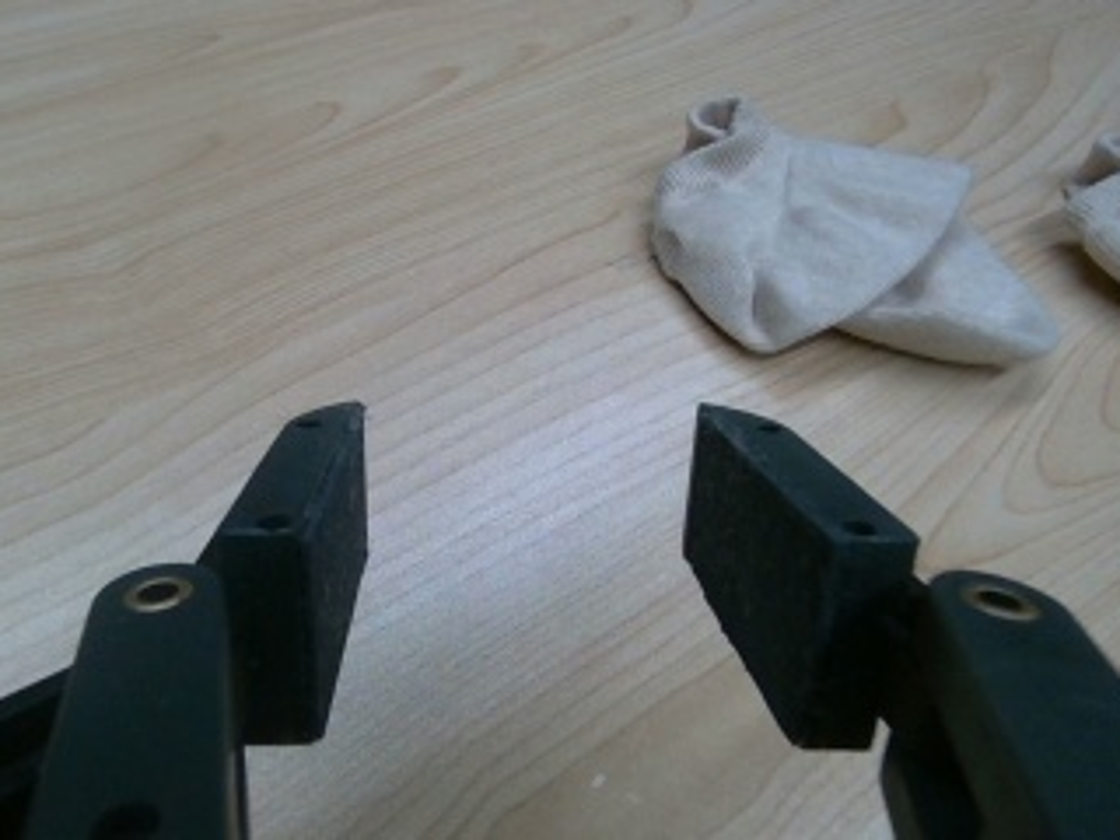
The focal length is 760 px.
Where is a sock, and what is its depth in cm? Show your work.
Position in the image: (813, 236)
Endpoints: (655, 197), (1044, 313)
Span in the image = √((1044 − 655)² + (313 − 197)²) = 406 px
True span ≈ 11.0 cm
Depth = focal length × true span / span in the image = 760 × 11.0 / 406 = 20.6 cm
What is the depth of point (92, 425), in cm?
18.0
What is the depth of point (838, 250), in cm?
19.9
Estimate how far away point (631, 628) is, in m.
0.157
